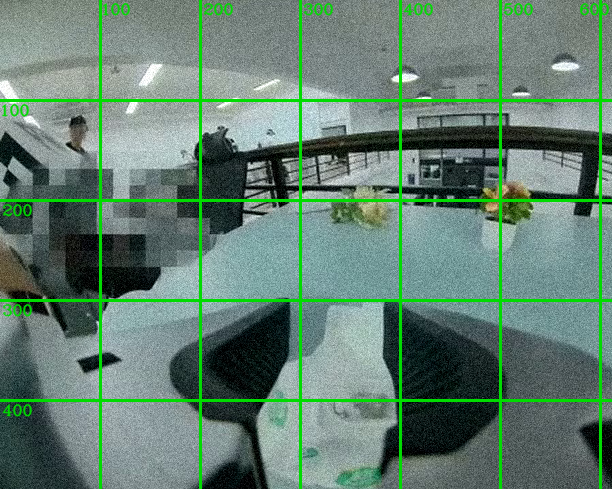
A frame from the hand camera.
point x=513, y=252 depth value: 29.1 centimetres
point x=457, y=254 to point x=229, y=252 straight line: 52.7 centimetres
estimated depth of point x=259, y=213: 136.8 centimetres
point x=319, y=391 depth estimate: 15.9 centimetres
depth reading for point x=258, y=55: 203.6 centimetres
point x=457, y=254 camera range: 34.4 centimetres
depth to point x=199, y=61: 165.4 centimetres
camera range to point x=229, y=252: 53.3 centimetres
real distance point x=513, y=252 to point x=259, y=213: 131.6 centimetres
